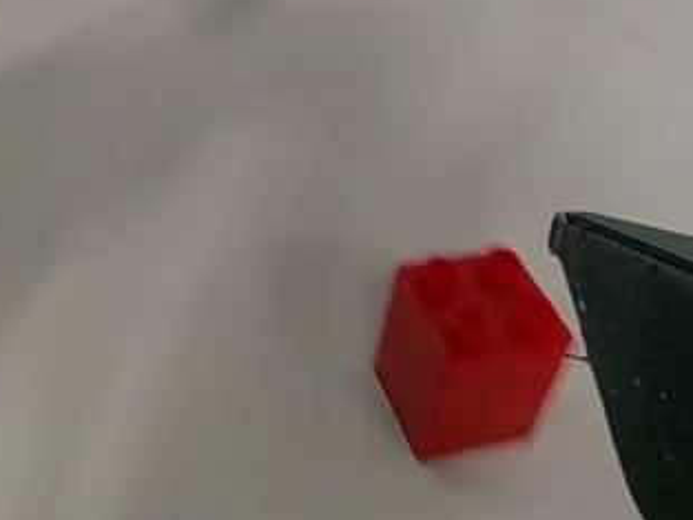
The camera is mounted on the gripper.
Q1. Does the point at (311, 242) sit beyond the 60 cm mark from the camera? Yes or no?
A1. No

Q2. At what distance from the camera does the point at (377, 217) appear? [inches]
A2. 11.1 in

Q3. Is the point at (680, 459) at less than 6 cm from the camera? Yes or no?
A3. No

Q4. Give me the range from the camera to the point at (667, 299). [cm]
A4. 8.6 cm

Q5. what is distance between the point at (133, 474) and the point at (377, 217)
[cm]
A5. 11.6 cm

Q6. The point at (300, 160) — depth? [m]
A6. 0.299 m

